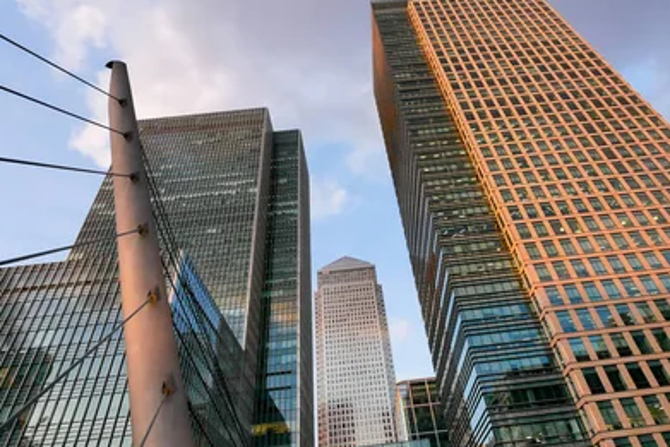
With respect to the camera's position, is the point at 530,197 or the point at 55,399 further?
the point at 530,197

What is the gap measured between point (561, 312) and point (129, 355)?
58026 mm

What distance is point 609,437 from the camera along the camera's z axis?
50.2m

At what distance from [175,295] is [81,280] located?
15912 millimetres

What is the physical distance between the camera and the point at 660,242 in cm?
6316

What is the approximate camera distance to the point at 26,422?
5092 centimetres

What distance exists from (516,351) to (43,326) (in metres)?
52.5

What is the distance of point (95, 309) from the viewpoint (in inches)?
2328

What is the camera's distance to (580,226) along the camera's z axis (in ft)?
217

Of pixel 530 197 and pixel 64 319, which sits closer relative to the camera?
pixel 64 319

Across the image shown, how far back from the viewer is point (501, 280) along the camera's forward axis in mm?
66744

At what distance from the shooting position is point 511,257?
68565mm

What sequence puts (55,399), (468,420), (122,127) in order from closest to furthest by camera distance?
1. (122,127)
2. (55,399)
3. (468,420)

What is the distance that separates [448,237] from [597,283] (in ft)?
66.9

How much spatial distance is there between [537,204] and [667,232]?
15781 mm

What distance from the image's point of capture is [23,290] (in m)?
62.6

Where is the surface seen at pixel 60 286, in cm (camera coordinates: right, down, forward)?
(-3182, 717, 6197)

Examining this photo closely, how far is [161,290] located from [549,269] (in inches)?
2366

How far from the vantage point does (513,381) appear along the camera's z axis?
5785cm

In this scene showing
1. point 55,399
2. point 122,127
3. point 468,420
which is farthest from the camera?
point 468,420

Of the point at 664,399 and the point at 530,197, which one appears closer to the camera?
the point at 664,399

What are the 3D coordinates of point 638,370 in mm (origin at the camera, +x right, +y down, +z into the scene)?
(31537, 15148, 54015)

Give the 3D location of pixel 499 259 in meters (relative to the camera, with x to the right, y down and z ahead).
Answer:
(22.14, 4.68, 69.08)
